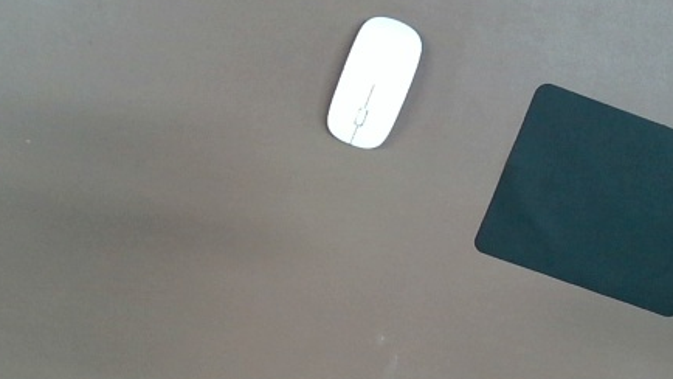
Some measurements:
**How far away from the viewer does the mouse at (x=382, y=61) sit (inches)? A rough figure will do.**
20 inches or so.

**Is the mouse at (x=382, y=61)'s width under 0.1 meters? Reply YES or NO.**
YES

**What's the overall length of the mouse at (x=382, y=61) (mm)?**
I'd say 114 millimeters.

